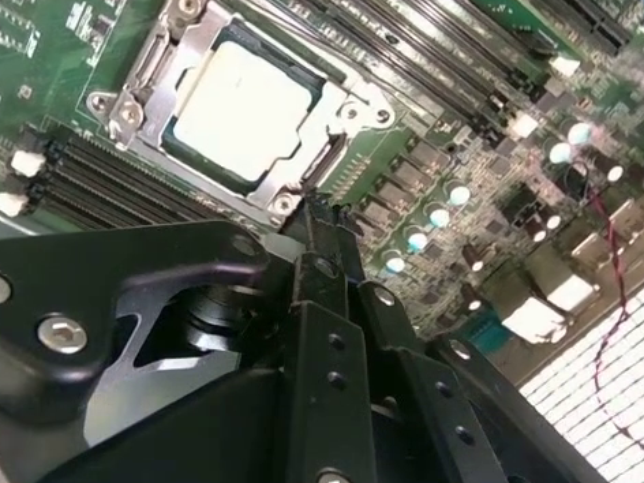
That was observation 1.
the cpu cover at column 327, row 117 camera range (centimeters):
20.5
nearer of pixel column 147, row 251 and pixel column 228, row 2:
pixel column 147, row 251
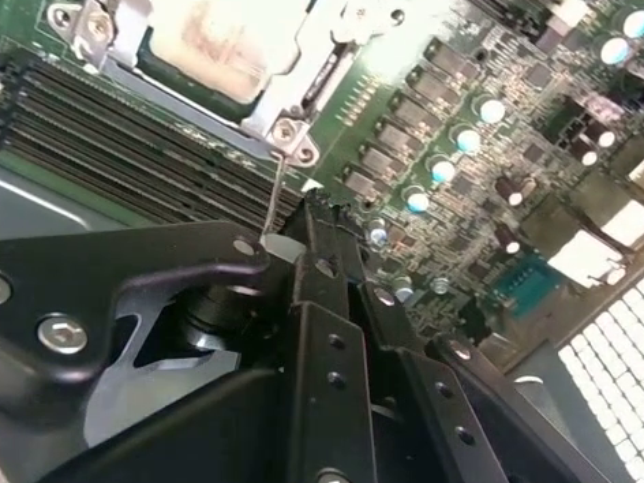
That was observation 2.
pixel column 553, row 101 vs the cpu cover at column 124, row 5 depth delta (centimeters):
3.2
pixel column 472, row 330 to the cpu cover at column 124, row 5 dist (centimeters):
18.1
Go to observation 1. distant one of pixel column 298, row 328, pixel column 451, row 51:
pixel column 451, row 51
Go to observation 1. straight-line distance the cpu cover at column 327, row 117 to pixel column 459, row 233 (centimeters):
8.2
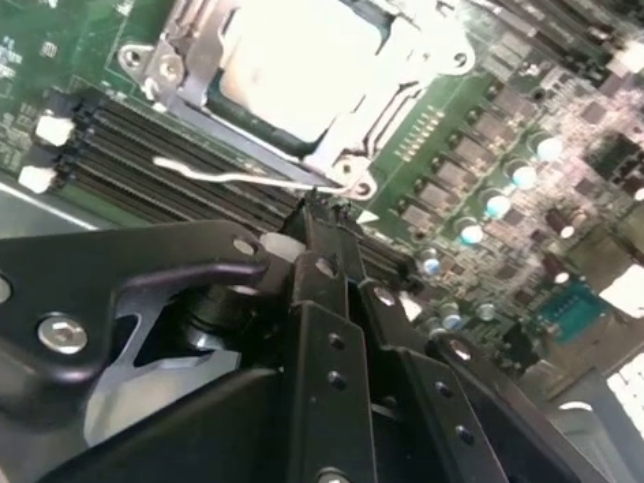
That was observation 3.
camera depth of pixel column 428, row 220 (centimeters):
21.5
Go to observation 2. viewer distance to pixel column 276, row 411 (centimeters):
7.8
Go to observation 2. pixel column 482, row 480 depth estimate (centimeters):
7.5
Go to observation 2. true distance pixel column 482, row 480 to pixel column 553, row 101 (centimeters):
16.0
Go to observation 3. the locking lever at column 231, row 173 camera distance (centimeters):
20.1
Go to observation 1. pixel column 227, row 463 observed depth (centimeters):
6.7
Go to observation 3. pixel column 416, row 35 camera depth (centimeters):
17.6
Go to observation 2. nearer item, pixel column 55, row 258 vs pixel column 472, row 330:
pixel column 55, row 258
